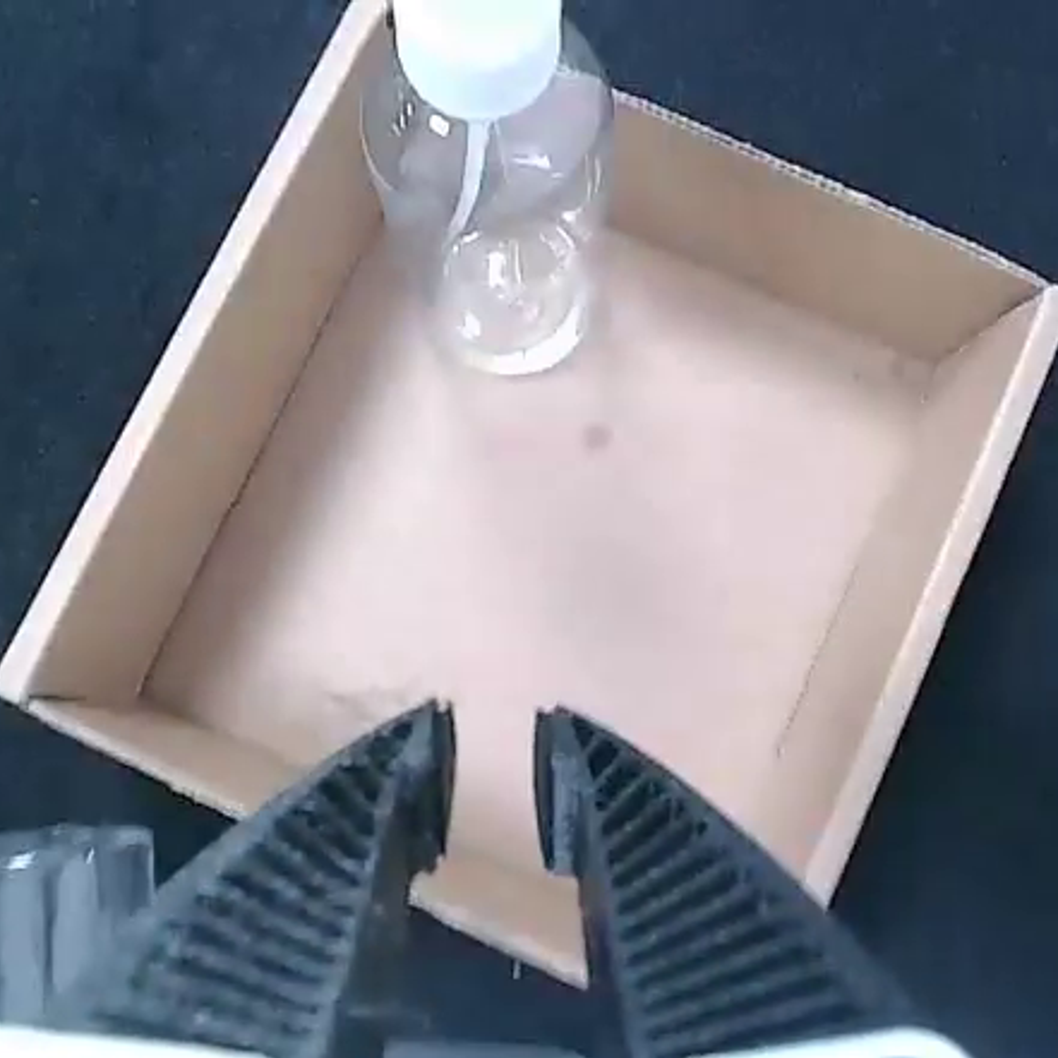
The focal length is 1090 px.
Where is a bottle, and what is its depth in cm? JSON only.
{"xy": [488, 109], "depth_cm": 17.4}
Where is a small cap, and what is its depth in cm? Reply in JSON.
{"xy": [476, 58], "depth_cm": 16.5}
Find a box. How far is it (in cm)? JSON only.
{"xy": [701, 533], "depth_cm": 25.9}
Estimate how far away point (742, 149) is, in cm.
22.0
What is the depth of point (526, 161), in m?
0.185
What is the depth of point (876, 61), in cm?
26.7
